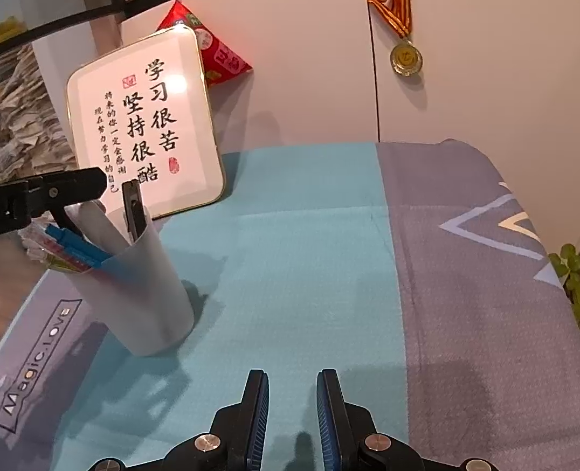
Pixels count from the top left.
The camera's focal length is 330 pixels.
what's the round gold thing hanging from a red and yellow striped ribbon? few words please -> a medal
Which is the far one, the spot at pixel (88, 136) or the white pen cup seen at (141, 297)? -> The spot at pixel (88, 136)
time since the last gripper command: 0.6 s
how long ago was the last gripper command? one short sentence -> the last gripper command was 0.6 s ago.
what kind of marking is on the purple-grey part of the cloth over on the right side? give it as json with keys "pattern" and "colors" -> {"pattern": "zigzag lines", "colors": ["light blue", "pale orange"]}
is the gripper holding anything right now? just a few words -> no, nothing
